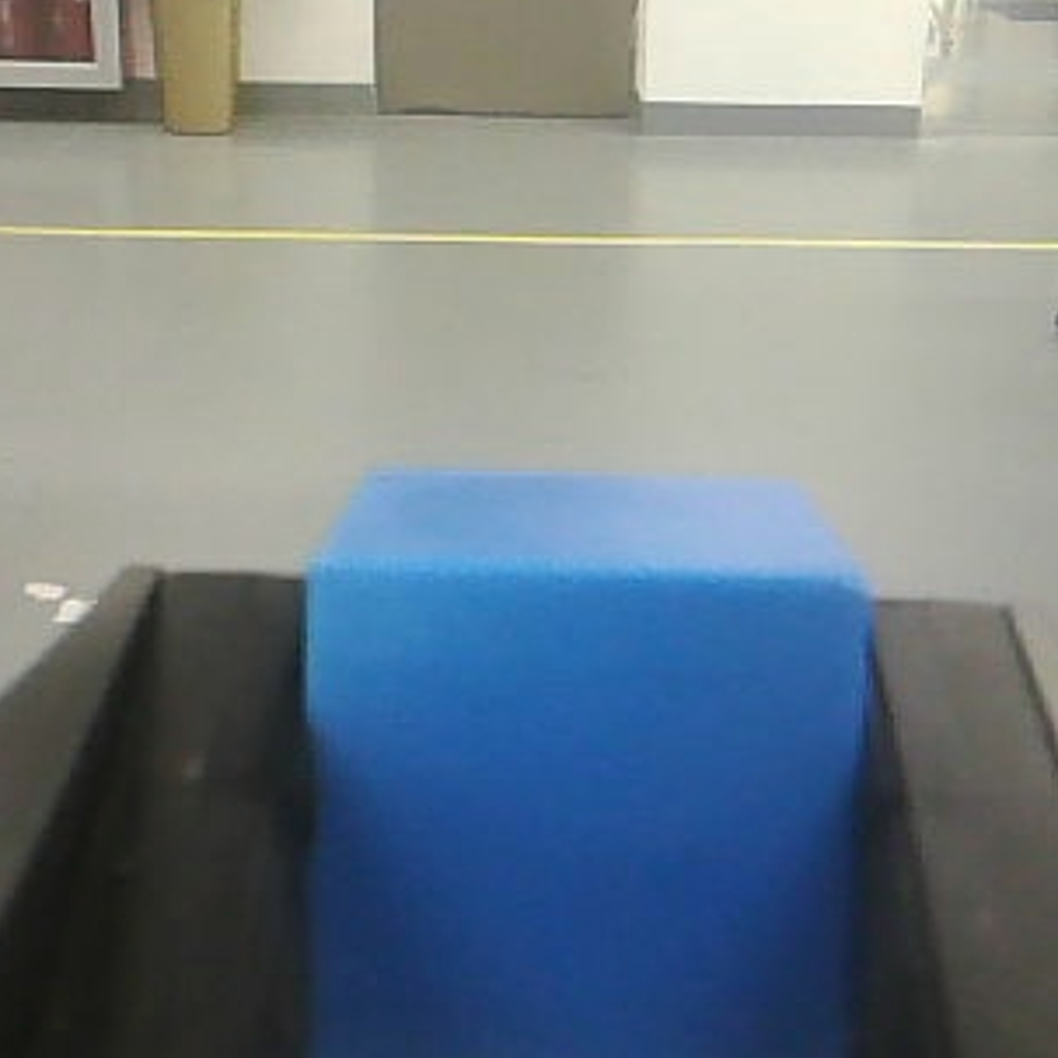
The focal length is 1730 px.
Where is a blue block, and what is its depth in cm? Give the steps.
Pixel: (591, 804)
Opposite edges: (316, 783), (854, 796)
Apparent span = sqrt((854 - 316)^2 + (796 - 783)^2) = 538 px
True span: about 3.1 cm
Depth = focal length * true span / apparent span = 1730 * 3.1 / 538 = 10.0 cm
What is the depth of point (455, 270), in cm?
380.2
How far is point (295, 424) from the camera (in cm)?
291.0
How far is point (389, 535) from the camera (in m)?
0.10
